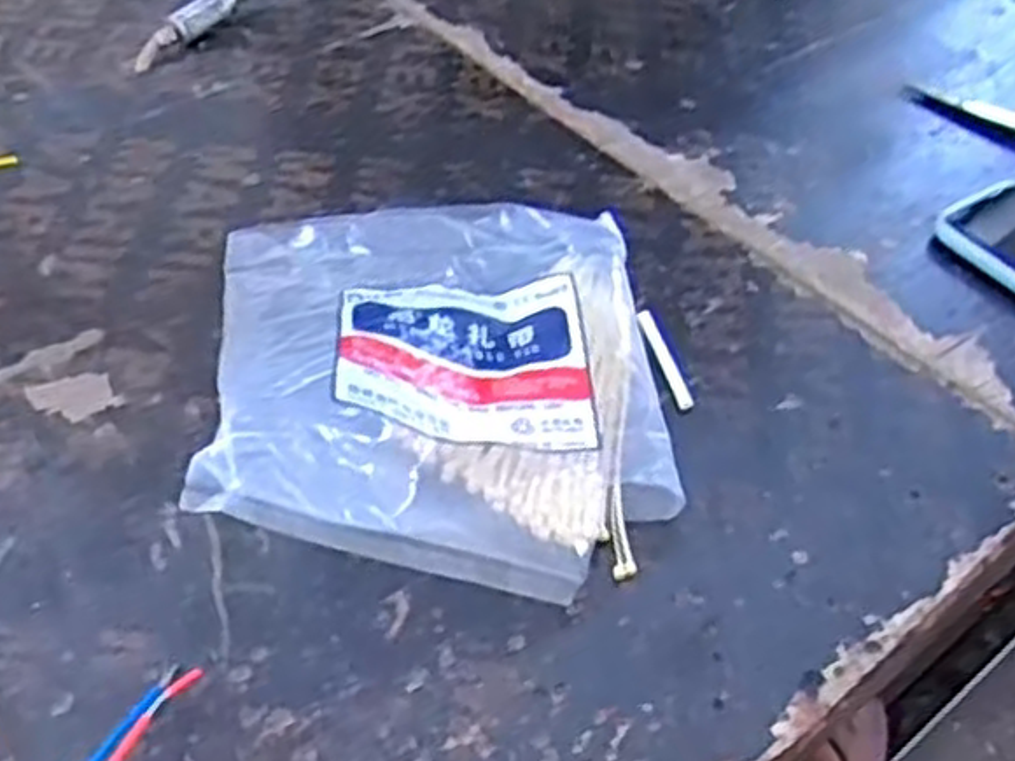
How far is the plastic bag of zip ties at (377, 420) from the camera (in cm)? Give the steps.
Edges: (179, 495), (684, 492)
Actual size ≈ 22.9 cm
Size in the image = sqrt((684 - 179)^2 + (495 - 492)^2) = 505 px
Focal length ≈ 1130 px
Depth = focal length * actual size / size in the image = 1130 * 22.9 / 505 = 51.2 cm
